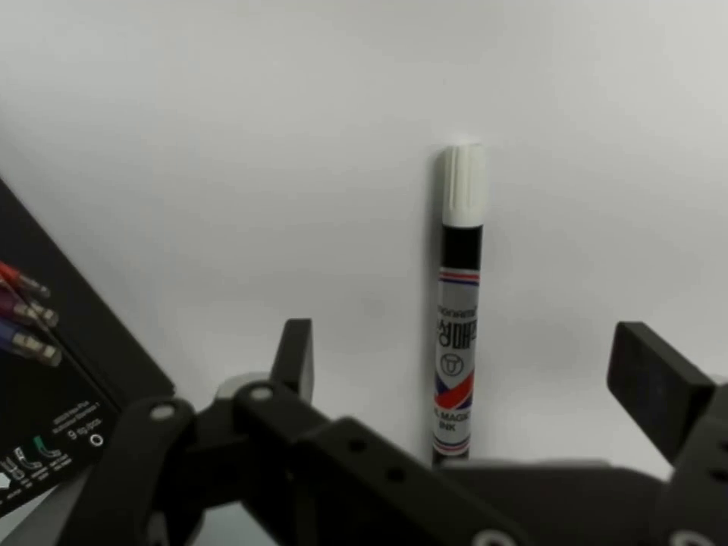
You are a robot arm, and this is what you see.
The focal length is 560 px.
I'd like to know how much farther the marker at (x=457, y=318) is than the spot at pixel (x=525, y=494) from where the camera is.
Roughly 0.120 metres

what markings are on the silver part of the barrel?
It has Korean and English lettering with red and blue stripes.

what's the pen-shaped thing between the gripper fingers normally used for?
writing or drawing

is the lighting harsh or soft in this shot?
soft, fairly dim

